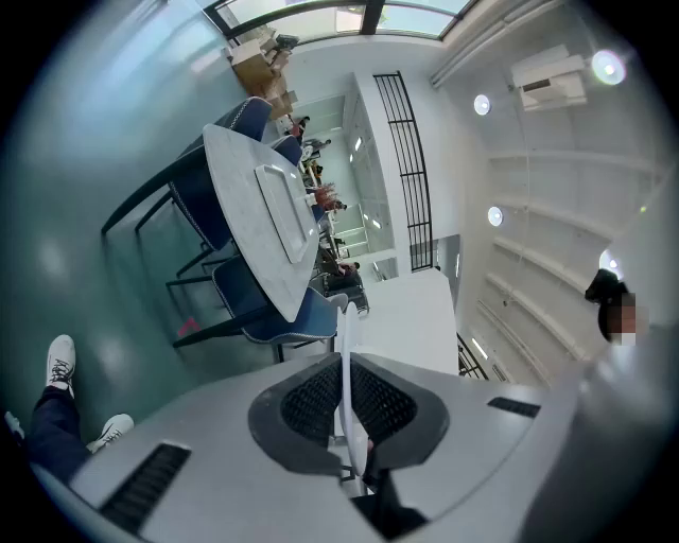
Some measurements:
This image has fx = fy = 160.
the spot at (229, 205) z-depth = 32.0 centimeters.
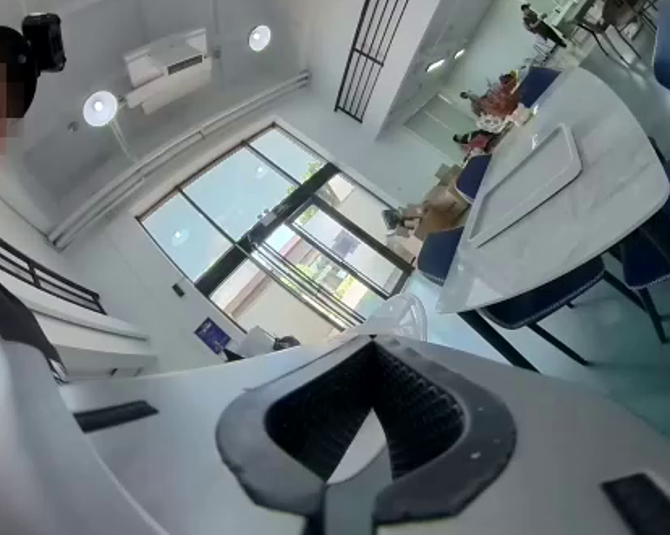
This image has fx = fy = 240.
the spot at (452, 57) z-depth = 408.0 centimeters.
